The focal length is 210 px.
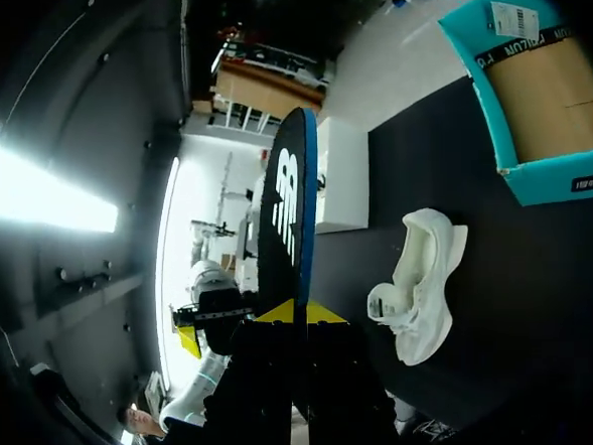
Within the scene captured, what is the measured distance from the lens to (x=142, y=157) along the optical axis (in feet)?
12.329

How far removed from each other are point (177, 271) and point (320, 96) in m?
4.550

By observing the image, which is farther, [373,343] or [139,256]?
[139,256]

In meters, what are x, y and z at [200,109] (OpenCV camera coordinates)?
(-2.218, -2.611, 4.067)

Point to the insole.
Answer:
[287,207]

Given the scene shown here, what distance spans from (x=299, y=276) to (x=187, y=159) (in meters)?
5.171

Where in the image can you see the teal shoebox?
(571, 178)

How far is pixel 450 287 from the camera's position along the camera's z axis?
0.297 m

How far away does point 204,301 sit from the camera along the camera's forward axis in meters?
0.270

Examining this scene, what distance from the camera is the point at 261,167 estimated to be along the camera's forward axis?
484.8 cm

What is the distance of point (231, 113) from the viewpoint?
13.625ft

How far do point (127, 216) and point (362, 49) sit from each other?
5.226 meters

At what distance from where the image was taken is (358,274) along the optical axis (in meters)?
0.565

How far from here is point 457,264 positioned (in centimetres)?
28.6

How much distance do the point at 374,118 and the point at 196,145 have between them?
4.180 metres

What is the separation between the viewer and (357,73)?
6.844 ft

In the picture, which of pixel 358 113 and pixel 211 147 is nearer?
pixel 358 113

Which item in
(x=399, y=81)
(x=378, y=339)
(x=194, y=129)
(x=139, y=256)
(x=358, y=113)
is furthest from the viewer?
(x=194, y=129)

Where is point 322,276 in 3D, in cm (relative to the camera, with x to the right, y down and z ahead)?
(9.5, 19.6, 75.6)
